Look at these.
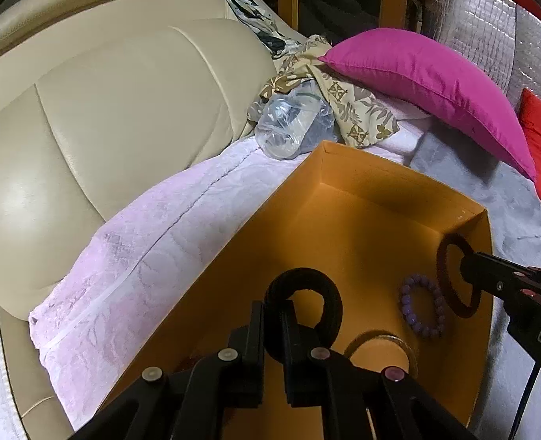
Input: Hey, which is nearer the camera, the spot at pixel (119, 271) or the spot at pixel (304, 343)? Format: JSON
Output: {"value": "spot at pixel (304, 343)"}
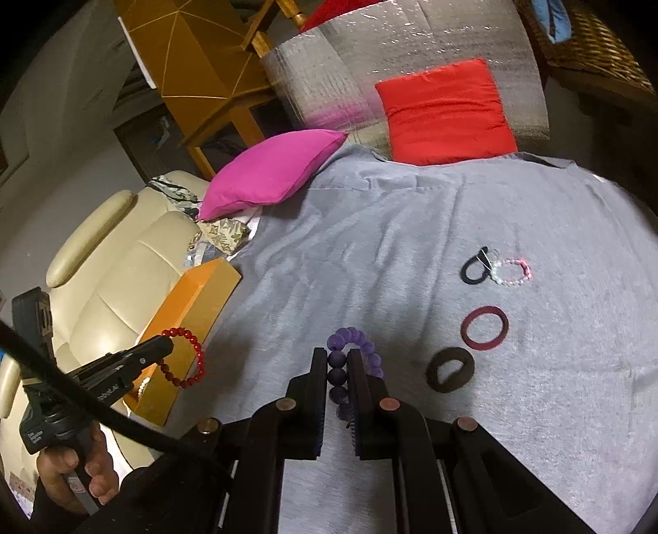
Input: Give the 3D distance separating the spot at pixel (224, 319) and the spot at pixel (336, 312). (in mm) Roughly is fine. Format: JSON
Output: {"value_mm": 235}
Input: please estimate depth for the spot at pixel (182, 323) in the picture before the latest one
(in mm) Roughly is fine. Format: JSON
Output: {"value_mm": 142}
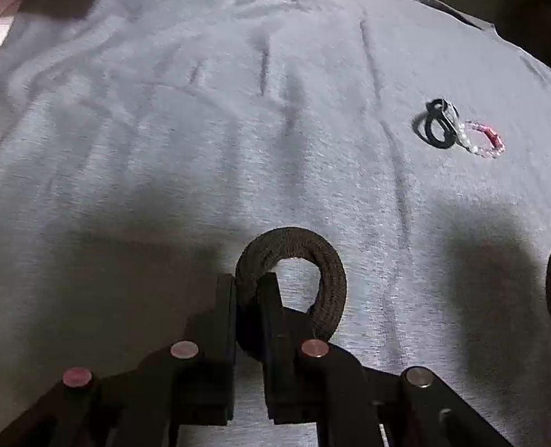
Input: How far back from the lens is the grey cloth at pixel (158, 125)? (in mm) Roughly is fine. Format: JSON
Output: {"value_mm": 245}
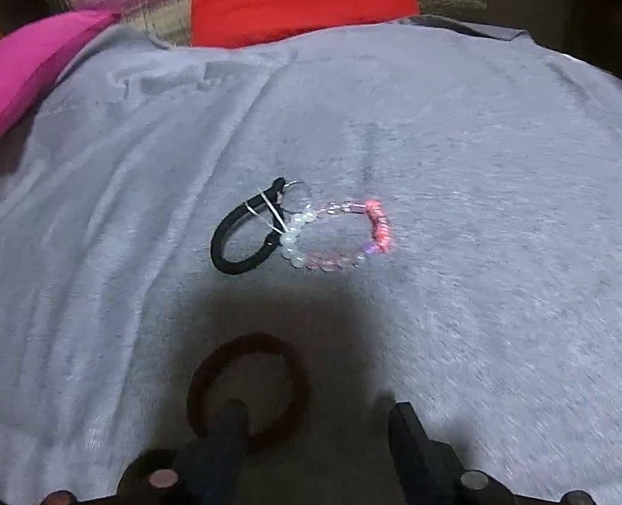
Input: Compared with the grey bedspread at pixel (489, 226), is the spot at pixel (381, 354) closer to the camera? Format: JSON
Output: {"value": true}
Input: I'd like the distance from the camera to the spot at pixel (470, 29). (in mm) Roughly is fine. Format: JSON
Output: {"value_mm": 407}
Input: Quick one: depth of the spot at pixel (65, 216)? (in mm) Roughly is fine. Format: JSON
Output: {"value_mm": 274}
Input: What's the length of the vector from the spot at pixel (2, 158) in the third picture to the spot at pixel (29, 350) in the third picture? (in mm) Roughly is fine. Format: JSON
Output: {"value_mm": 160}
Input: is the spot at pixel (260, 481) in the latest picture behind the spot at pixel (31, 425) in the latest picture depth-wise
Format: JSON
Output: {"value": false}
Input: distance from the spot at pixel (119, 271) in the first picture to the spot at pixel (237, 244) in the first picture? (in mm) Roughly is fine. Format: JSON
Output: {"value_mm": 147}
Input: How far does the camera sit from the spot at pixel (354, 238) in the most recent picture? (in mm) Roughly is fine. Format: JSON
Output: {"value_mm": 184}
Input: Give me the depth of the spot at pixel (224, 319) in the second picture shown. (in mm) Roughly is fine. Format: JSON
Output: {"value_mm": 443}
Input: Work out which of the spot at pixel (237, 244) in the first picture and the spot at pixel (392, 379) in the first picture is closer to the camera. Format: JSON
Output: {"value": "spot at pixel (392, 379) in the first picture"}
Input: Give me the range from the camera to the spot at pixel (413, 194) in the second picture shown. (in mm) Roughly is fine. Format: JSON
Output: {"value_mm": 478}
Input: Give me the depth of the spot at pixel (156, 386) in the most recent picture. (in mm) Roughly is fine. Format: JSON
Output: {"value_mm": 151}
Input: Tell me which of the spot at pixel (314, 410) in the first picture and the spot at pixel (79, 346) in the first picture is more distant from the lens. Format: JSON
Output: {"value": "spot at pixel (79, 346) in the first picture"}
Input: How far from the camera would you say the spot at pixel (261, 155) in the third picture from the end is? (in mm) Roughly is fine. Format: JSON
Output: {"value_mm": 601}
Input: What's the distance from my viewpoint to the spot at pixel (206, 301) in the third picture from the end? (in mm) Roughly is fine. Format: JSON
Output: {"value_mm": 445}
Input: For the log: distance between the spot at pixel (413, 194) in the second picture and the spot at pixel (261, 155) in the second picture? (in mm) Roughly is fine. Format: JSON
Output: {"value_mm": 418}
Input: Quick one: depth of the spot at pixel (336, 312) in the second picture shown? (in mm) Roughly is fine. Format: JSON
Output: {"value_mm": 338}
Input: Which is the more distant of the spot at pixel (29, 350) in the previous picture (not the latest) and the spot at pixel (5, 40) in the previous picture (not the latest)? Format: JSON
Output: {"value": "spot at pixel (5, 40) in the previous picture (not the latest)"}
